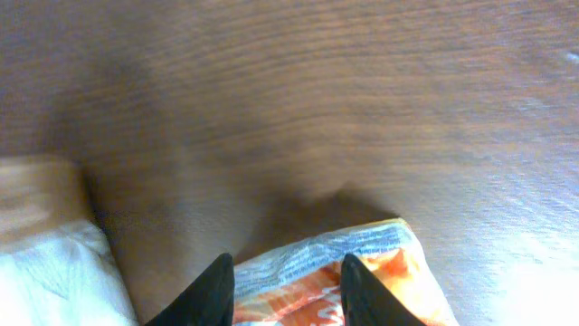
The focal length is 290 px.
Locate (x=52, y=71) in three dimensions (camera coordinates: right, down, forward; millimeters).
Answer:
(-99, -38, 123)

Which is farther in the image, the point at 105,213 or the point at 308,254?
the point at 105,213

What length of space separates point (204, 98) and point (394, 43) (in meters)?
0.071

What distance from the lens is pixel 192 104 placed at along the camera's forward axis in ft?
0.370

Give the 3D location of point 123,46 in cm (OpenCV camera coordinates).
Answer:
(-6.5, -4.6, 11.5)

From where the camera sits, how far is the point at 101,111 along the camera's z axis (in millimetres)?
120

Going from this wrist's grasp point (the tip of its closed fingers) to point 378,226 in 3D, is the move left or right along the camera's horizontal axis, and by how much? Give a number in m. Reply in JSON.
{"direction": "right", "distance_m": 0.032}

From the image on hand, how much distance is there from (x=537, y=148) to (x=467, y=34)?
42 mm

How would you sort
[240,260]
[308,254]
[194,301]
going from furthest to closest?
[240,260] > [308,254] > [194,301]

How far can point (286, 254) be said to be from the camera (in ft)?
0.337

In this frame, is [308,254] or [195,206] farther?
[195,206]

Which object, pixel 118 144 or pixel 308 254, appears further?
pixel 118 144

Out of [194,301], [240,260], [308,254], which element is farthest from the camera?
[240,260]

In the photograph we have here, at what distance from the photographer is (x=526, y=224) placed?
0.096 m

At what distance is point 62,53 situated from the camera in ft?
0.397

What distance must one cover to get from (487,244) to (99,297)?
0.464 feet

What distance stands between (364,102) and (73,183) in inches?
4.66

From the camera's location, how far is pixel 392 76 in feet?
0.323

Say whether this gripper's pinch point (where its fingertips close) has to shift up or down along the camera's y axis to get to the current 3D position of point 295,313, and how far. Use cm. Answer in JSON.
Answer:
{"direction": "down", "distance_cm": 1.7}

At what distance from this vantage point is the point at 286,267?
0.097 m

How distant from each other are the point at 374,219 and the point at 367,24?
0.067 m

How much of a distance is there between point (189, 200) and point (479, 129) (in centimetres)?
10.8

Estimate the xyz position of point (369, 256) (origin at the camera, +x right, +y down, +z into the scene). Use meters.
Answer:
(0.026, 0.030, 0.092)

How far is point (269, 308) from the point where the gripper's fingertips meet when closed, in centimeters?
1.5

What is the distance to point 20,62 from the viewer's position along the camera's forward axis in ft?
0.411

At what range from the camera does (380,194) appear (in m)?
0.103

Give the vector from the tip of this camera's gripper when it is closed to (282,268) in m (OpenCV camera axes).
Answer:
(-0.001, 0.000, 0.003)
